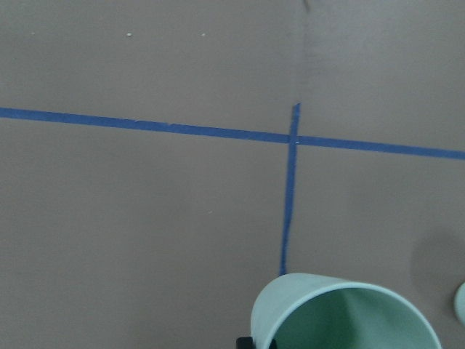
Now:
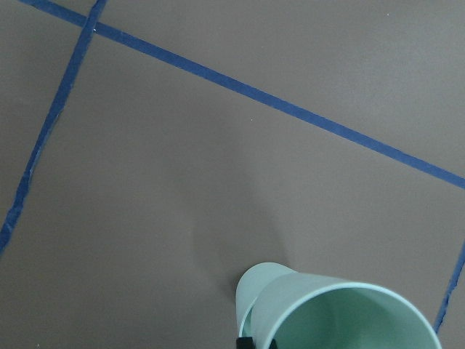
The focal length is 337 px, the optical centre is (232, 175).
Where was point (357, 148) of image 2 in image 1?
out of view
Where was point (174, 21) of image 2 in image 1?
[349, 121]
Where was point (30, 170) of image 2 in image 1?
[288, 265]
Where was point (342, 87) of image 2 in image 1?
out of view
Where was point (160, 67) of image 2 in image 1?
[351, 157]
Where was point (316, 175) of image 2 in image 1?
out of view
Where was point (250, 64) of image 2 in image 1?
[410, 134]
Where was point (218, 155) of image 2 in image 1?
[411, 209]
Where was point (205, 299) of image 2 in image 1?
[439, 322]
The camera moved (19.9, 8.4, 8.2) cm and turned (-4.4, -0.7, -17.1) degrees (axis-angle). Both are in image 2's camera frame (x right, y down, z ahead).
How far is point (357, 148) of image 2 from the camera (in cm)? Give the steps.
In image 1: out of view, so can't triangulate
Estimated depth ≈ 30.7 cm
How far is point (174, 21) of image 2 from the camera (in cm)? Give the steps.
In image 1: (349, 121)
Lens distortion: small
With the camera's turn undone = (349, 121) rotated by (4.4, 0.7, 17.1) degrees = (370, 132)
Shift in x = 370 − 174 = 196 px
Pixels from centre = 370 − 232 = 138 px
Depth = (focal length × move right − pixels from centre × move ahead) / shift = (337 × 19.9 − 138 × 8.2) / 196 = (6706.3 − 1131.6) / 196 = 5574.7 / 196 = 28.4 cm
